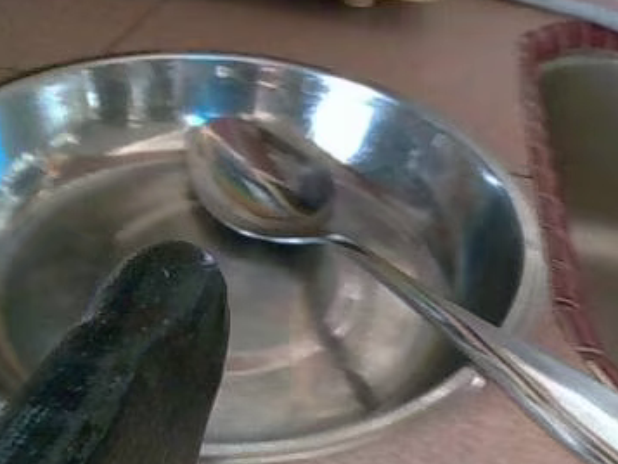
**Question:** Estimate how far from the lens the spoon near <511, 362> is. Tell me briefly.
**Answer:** 13.1 cm or so.

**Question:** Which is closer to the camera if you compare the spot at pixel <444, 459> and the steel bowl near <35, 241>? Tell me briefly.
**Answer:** The spot at pixel <444, 459>, I think.

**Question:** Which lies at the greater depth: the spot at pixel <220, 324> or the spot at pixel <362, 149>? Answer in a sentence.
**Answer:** The spot at pixel <362, 149> is further away.

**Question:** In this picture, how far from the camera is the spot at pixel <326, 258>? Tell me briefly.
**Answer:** About 21.1 cm.

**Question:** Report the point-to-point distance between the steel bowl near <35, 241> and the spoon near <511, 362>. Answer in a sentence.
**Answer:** That's roughly 13.7 cm.

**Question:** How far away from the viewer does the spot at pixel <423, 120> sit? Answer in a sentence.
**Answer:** The depth is 22.7 cm.

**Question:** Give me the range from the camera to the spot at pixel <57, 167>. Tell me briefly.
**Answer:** Around 21.7 cm.

